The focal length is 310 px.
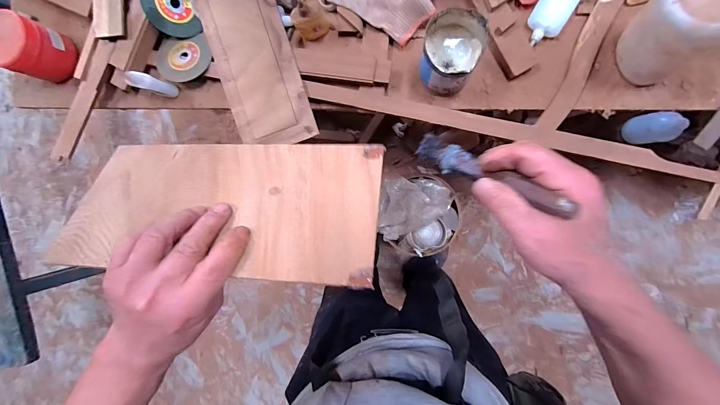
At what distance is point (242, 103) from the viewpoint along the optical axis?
1.760 ft

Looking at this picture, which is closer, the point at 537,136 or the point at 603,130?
the point at 537,136

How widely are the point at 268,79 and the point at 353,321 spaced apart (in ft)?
1.462

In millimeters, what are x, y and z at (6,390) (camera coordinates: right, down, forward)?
(-1750, 929, 1539)

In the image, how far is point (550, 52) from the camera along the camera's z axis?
49.0cm

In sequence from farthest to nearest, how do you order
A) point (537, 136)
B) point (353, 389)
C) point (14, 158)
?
point (14, 158) → point (537, 136) → point (353, 389)

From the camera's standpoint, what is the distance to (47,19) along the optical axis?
23.23 inches

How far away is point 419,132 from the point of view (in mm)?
1169

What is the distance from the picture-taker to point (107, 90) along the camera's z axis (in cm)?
58.4

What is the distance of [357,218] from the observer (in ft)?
0.858

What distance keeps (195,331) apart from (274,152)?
0.176 meters

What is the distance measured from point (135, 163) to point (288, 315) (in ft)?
3.811

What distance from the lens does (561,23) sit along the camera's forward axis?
1.548 ft

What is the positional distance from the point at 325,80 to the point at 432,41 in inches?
7.04

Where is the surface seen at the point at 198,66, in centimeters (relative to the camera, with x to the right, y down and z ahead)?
(-28.8, -24.3, 55.5)

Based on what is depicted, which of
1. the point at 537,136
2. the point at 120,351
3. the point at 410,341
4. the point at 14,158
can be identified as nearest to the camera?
the point at 120,351

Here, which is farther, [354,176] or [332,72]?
[332,72]

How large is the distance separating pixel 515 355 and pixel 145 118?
1.809m

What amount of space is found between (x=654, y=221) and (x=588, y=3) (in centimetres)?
100.1

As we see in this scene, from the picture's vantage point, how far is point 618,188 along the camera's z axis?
112.0 cm

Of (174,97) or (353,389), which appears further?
(174,97)

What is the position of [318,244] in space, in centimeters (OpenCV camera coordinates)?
(-3.4, 3.4, 25.6)

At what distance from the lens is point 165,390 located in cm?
139.1
